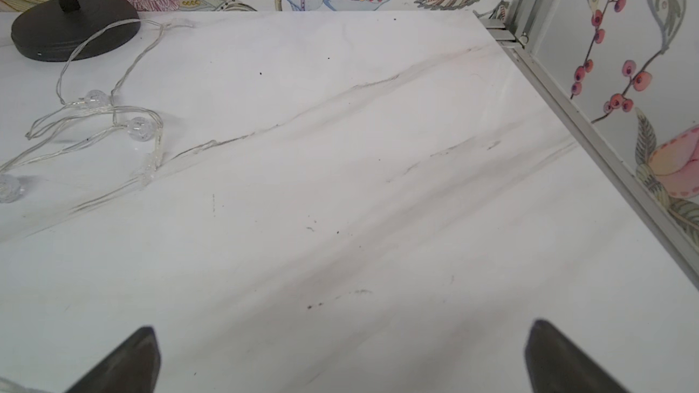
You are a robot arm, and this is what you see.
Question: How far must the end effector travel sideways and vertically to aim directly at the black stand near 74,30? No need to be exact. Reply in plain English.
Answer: The gripper is lined up with the black stand near 74,30 once it moves 25 cm to the left and 3 cm up.

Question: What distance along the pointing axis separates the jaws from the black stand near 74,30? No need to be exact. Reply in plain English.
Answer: Along where the gripper points, the separation between its tips and the black stand near 74,30 is 28 cm.

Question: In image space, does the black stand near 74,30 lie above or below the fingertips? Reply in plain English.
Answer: In the camera image, the black stand near 74,30 is above the fingertips.

